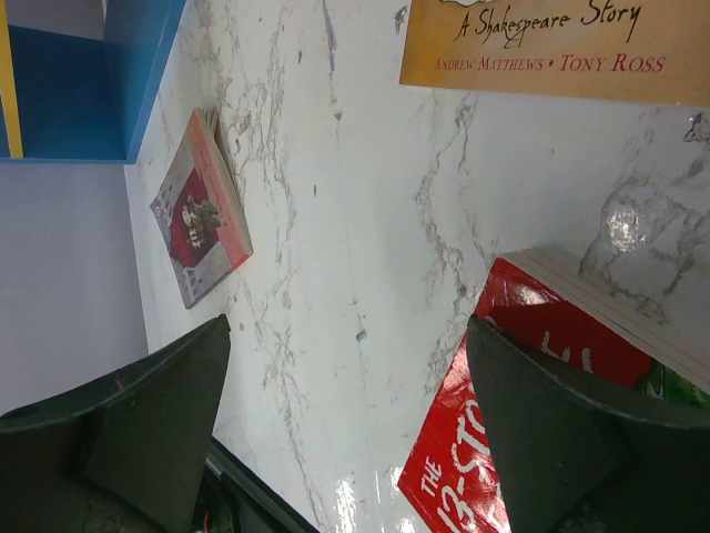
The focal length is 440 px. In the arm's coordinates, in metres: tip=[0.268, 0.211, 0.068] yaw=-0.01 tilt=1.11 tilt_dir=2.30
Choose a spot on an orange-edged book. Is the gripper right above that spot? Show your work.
Orange-edged book: at (198, 211)
Going straight down, the gripper lands at: (456, 305)
Gap right in the picture ~ -0.289 m
Gap up in the picture ~ 0.038 m
Picture right, in the arm's axes = (cos(yaw), sin(yaw)) = (cos(-0.01), sin(-0.01)) = (1.000, -0.010)
Picture up, in the arm's axes = (-sin(yaw), cos(yaw)) = (0.010, 1.000)
Move = gap right * picture right + gap up * picture up = -0.289 * (1.000, -0.010) + 0.038 * (0.010, 1.000) = (-0.289, 0.041) m
Target = tip + move = (0.268, 0.211) + (-0.289, 0.041) = (-0.021, 0.252) m
Length of the move = sqrt((-0.289)**2 + 0.041**2) = 0.292 m
Lined up (within 0.02 m)? 0.292 >= 0.02, so no
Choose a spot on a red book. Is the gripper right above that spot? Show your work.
Red book: at (538, 302)
Going straight down, the gripper lands at: (456, 305)
Gap right in the picture ~ 0.053 m
Gap up in the picture ~ 0.014 m
Picture right, in the arm's axes = (cos(yaw), sin(yaw)) = (cos(-0.01), sin(-0.01)) = (1.000, -0.010)
Picture up, in the arm's axes = (-sin(yaw), cos(yaw)) = (0.010, 1.000)
Move = gap right * picture right + gap up * picture up = 0.053 * (1.000, -0.010) + 0.014 * (0.010, 1.000) = (0.053, 0.013) m
Target = tip + move = (0.268, 0.211) + (0.053, 0.013) = (0.321, 0.224) m
Length of the move = sqrt(0.053**2 + 0.013**2) = 0.055 m
Lined up (within 0.02 m)? 0.055 >= 0.02, so no
